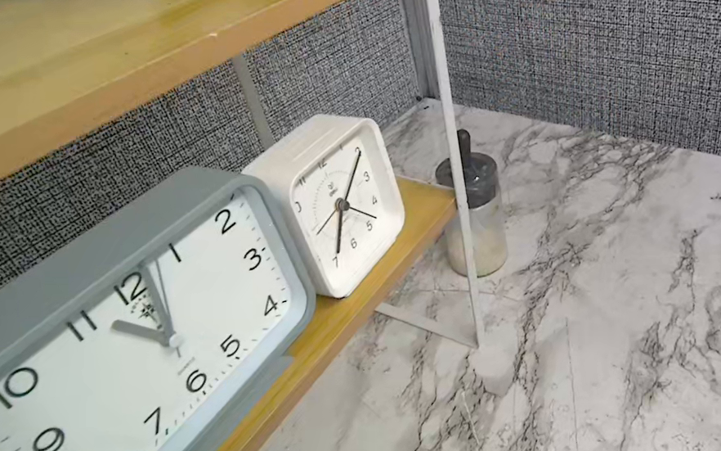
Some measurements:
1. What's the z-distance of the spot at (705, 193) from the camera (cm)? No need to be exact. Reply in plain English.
Seen from the camera, the spot at (705, 193) lies at a depth of 56 centimeters.
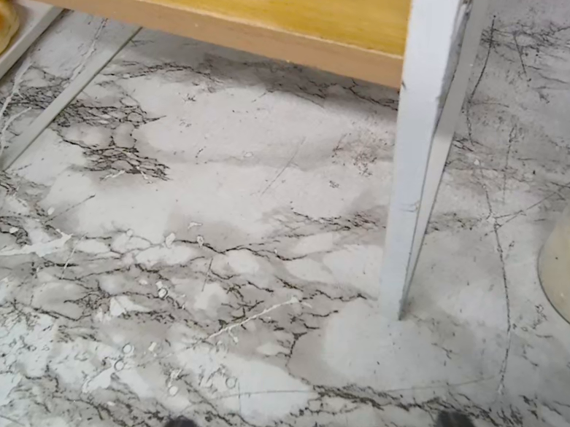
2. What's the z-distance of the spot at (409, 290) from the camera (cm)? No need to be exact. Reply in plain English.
Seen from the camera, the spot at (409, 290) lies at a depth of 28 centimeters.
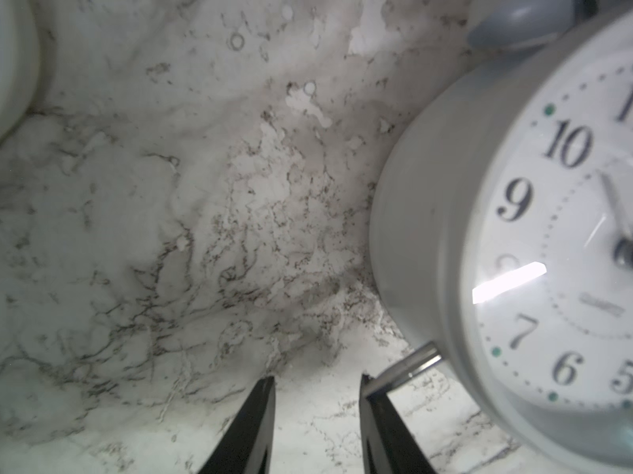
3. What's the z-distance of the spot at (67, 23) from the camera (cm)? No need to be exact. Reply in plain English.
Seen from the camera, the spot at (67, 23) lies at a depth of 9 centimeters.
